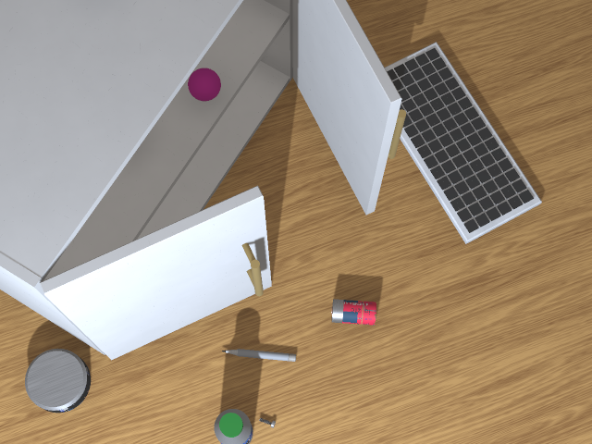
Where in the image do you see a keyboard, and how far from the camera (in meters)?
(458, 146), 1.455 meters

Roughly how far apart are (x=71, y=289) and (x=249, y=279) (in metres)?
0.34

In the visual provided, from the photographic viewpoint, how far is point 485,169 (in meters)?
1.44

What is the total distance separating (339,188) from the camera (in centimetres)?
145.0

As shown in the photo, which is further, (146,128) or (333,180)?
(333,180)

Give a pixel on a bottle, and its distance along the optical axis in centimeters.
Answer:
[233,427], 123.9 centimeters

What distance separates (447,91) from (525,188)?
7.53 inches

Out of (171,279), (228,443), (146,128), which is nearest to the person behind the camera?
(146,128)

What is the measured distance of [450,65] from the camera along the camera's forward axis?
4.914 ft

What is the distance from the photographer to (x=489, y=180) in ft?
4.72

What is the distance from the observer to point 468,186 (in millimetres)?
1436

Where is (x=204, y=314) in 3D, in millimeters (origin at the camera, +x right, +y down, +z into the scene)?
(-129, 132, 1375)

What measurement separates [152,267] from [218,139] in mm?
423

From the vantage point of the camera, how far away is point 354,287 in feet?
4.60

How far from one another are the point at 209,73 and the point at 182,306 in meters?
0.31

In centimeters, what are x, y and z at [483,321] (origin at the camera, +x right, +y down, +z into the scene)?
(26.8, 14.2, 138.7)

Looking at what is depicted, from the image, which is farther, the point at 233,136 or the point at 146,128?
the point at 233,136

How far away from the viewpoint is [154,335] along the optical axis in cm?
135.1

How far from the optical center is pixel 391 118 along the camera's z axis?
1.11m
